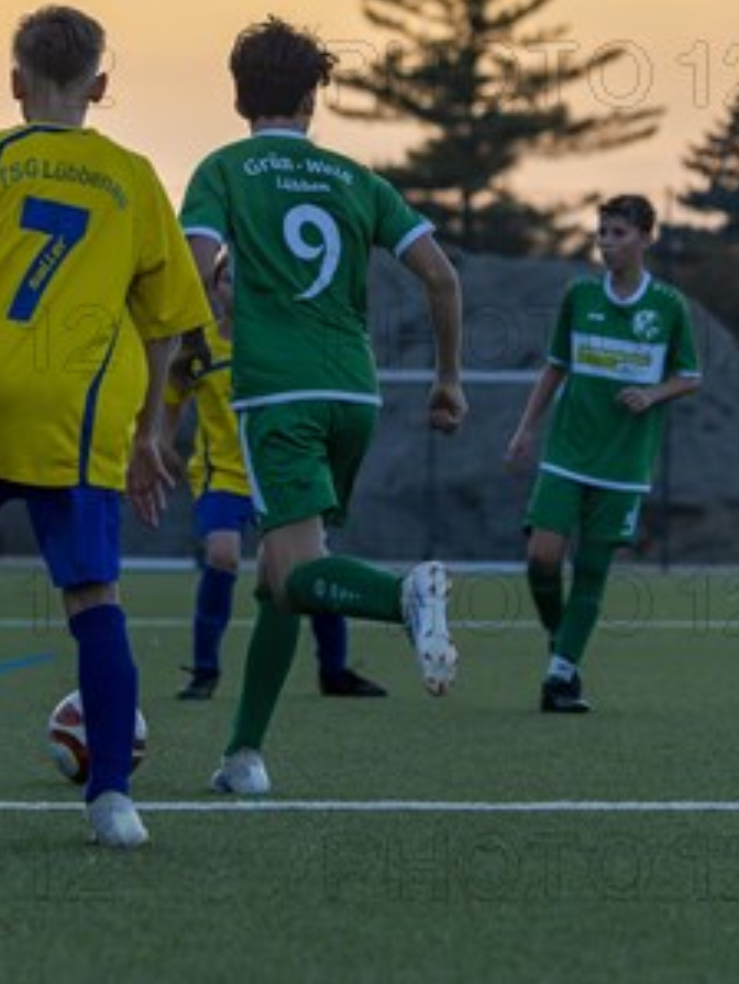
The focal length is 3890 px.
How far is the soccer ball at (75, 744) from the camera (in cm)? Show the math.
Edges: (46, 737), (148, 737)
Real span ≈ 26.3 cm
Apparent span = 148 - 46 = 102 px
Depth = focal length × real span / apparent span = 3890 × 26.3 / 102 = 1003.0 cm
